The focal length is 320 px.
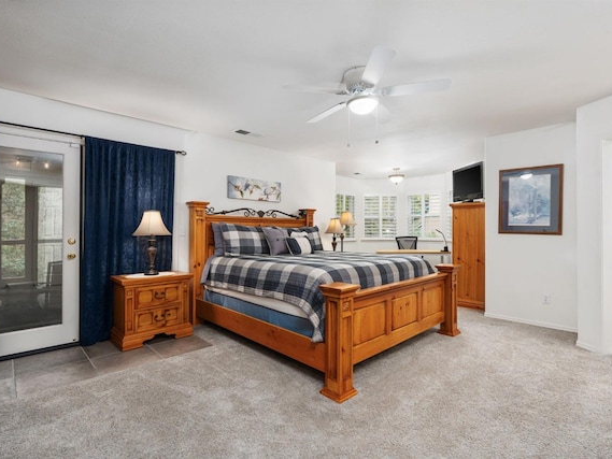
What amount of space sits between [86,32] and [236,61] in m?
0.99

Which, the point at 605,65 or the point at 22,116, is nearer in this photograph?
the point at 605,65

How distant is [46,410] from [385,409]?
226 centimetres

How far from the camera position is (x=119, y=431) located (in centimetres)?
196

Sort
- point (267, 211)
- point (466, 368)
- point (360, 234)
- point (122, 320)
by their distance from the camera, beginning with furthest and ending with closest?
1. point (360, 234)
2. point (267, 211)
3. point (122, 320)
4. point (466, 368)

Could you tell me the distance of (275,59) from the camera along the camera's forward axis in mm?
2517

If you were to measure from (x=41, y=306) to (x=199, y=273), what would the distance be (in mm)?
1573

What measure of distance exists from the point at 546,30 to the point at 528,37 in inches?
4.0

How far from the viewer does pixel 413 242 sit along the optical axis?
7.15 metres

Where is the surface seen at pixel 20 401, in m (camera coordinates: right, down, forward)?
(-1.99, 1.20, 2.32)

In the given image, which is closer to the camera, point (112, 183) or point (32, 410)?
point (32, 410)

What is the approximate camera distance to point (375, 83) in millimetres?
2411

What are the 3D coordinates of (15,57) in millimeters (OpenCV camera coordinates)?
(-2235, -1326, 2558)

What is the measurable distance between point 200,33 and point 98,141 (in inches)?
79.2

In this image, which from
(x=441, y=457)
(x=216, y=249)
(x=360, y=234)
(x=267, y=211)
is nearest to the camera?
(x=441, y=457)

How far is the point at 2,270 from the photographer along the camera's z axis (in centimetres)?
313

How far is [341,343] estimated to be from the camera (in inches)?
91.1

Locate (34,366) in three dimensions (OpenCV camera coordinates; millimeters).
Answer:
(-2404, 1213, 2943)

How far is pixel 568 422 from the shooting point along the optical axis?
6.50 feet

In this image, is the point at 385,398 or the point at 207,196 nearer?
the point at 385,398

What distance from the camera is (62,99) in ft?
11.0

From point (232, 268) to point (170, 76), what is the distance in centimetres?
194

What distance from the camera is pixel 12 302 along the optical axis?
10.5 ft
